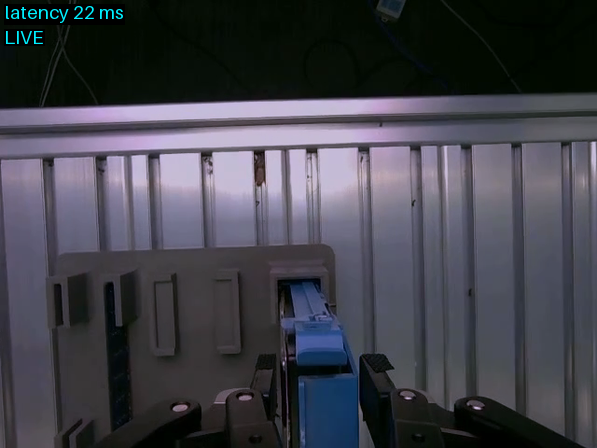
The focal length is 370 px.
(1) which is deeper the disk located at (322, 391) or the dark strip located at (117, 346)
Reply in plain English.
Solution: The dark strip is further away.
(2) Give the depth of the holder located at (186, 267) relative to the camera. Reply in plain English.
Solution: 26.9 centimeters or so.
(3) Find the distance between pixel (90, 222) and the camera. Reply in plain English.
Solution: 27.6 centimeters, roughly.
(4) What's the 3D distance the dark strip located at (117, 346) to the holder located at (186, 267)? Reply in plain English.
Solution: Just about 7.1 centimeters.
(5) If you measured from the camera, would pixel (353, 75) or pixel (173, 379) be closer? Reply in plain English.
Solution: Pixel (173, 379).
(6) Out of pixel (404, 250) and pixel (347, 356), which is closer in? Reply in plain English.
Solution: It's pixel (347, 356).
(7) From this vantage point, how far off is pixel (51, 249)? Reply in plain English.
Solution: 27.6 centimeters.
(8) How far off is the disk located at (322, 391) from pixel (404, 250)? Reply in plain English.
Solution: About 18.2 centimeters, straight-line.
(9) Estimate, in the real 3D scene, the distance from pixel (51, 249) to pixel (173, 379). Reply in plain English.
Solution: About 13.4 centimeters apart.
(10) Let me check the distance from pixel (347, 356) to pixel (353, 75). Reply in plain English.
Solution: I'd say 107.6 centimeters.
